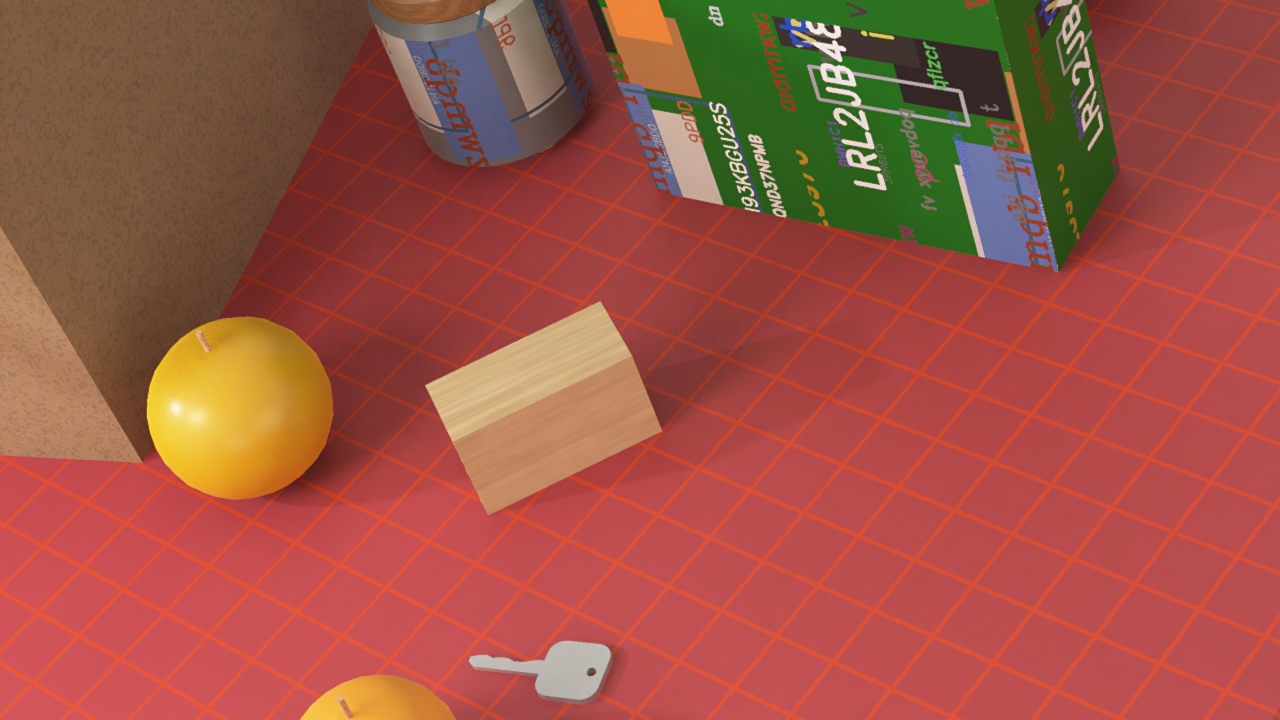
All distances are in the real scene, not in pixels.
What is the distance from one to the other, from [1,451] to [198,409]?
14.9 cm

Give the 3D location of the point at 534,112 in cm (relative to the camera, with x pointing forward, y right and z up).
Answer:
(121.7, -4.6, 10.9)

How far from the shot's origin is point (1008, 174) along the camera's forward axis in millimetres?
1069

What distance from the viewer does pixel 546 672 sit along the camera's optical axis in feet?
3.36

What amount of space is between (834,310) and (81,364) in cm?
30.8

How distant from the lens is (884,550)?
1.02 metres

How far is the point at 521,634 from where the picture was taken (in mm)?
1045

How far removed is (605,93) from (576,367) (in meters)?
0.22

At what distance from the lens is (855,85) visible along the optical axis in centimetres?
107.6

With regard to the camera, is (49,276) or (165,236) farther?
(165,236)

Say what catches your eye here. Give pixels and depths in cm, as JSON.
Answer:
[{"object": "key", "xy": [559, 671], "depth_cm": 102.3}]

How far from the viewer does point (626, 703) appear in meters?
1.01

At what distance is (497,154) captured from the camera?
1.23 m

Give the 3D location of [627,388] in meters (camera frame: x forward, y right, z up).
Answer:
(1.078, -0.005, -0.011)

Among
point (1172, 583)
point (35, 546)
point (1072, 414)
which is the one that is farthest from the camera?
point (35, 546)

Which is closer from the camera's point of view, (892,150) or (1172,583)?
(1172,583)

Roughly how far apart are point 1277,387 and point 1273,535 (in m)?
0.07

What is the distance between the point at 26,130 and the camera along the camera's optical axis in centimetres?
108.7
